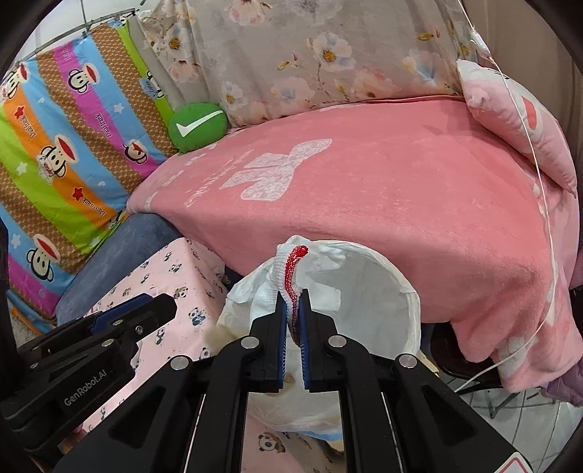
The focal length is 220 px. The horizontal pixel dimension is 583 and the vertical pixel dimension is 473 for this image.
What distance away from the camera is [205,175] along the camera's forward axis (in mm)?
666

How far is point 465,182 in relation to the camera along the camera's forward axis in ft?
0.891

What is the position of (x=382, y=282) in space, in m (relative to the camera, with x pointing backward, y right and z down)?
(-0.278, 0.117, 0.049)

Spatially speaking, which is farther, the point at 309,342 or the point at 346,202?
the point at 346,202

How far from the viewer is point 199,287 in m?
0.379

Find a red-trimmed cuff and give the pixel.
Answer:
(289, 269)

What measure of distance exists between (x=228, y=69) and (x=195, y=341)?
1119 millimetres

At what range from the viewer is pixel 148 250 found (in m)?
0.727

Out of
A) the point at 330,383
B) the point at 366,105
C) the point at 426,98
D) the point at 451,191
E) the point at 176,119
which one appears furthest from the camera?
the point at 176,119

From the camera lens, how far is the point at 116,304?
41.6 cm

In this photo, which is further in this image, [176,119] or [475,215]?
[176,119]

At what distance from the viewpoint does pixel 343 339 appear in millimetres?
81

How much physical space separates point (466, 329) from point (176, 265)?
1.886 feet

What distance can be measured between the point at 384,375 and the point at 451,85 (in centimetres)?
89.2

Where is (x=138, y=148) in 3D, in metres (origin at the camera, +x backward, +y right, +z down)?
(-0.903, -0.813, -0.510)

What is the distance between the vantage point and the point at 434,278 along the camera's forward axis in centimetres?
26.3

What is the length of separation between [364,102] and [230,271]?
0.774 meters

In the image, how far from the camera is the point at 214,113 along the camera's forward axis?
105.2cm
